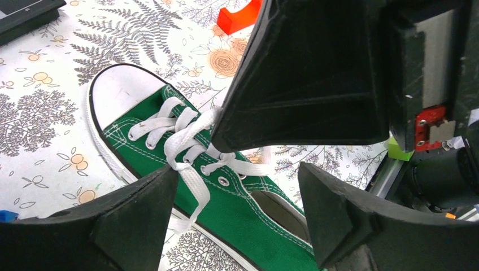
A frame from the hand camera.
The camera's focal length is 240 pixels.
Along where the gripper points, the separation between its tips and the shoe at x=150, y=130 is 4.6 cm.
With the gripper as reference, the shoe at x=150, y=130 sits to the left.
